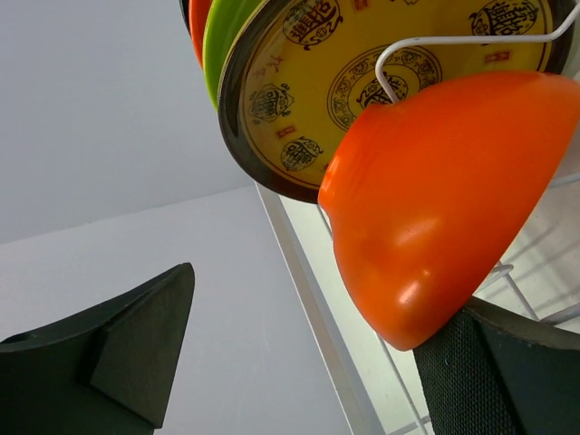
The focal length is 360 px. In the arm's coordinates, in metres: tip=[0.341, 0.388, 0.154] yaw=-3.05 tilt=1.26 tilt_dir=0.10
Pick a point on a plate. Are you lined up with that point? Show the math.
Plate: pixel (299, 81)
Going straight down, the gripper lands at: (551, 195)
Offset right in the picture ≈ -0.054 m
Offset up in the picture ≈ 0.051 m
Picture right, in the arm's axes = (cos(yaw), sin(yaw)) = (cos(-3.05), sin(-3.05)) = (-0.996, -0.091)
Picture up, in the arm's axes = (-sin(yaw), cos(yaw)) = (0.091, -0.996)
Move = offset right × picture right + offset up × picture up = -0.054 × (-0.996, -0.091) + 0.051 × (0.091, -0.996) = (0.058, -0.046) m
Target = tip + move = (0.341, 0.388) + (0.058, -0.046) = (0.399, 0.342) m
Length of the move = √(0.058² + (-0.046)²) = 0.074 m
Lined up (within 0.02 m)? 0.074 ≥ 0.02, so no
